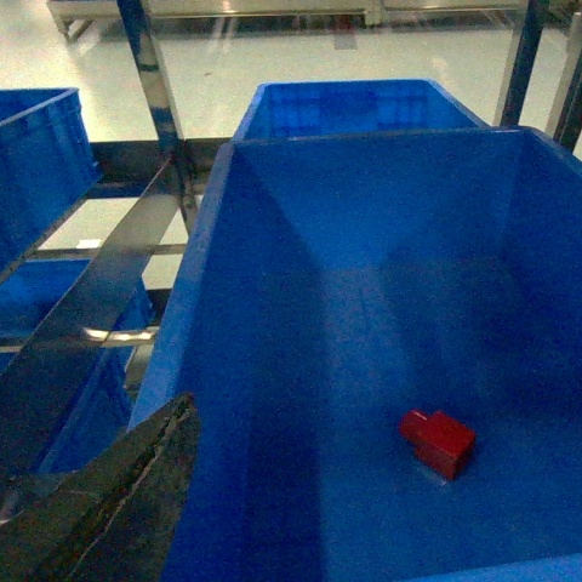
1. I'm wondering whether the red block @ (440, 440) is less wide than 2.8 centimeters. Return a boolean.
False
